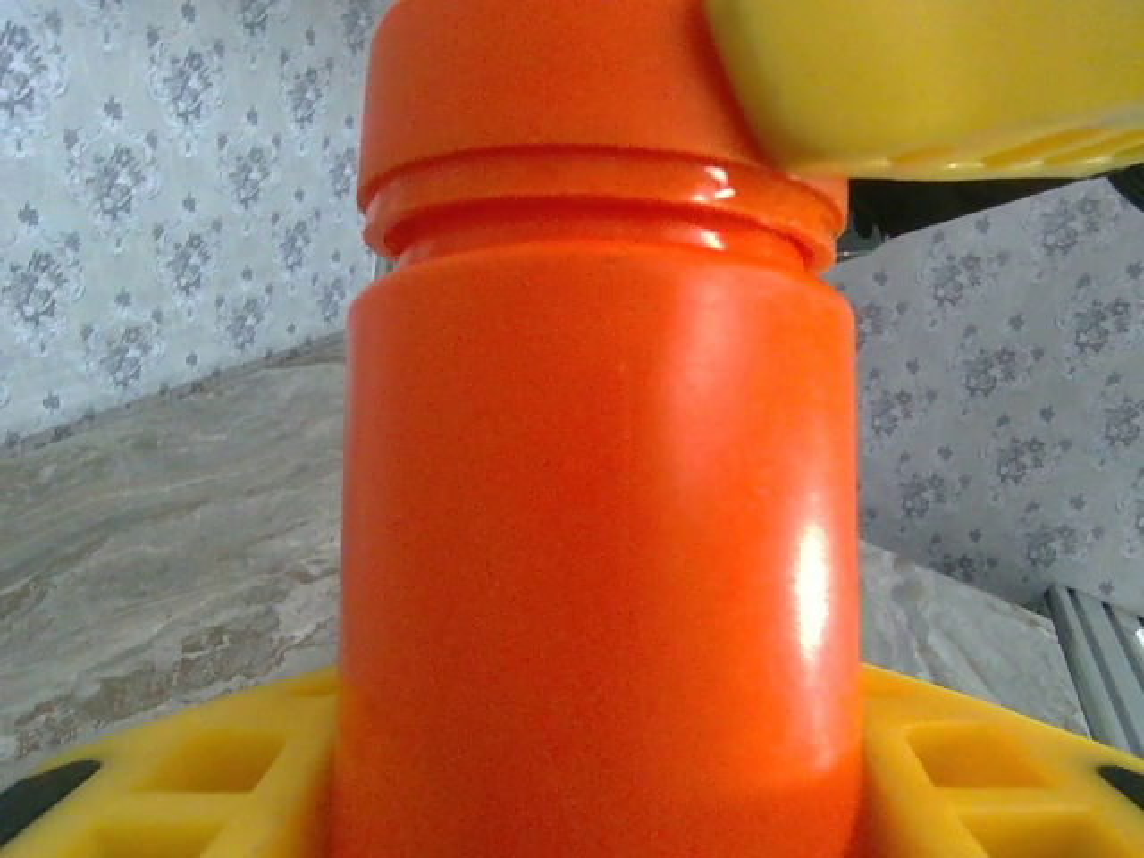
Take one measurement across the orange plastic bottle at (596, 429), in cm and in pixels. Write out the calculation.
Physical size ~ 4.5 cm
Edge pixels: (347, 429), (855, 429)
Size in pixels = 855 - 347 = 508 px
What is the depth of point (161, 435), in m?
0.510
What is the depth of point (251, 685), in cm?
34.8
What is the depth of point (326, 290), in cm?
71.6
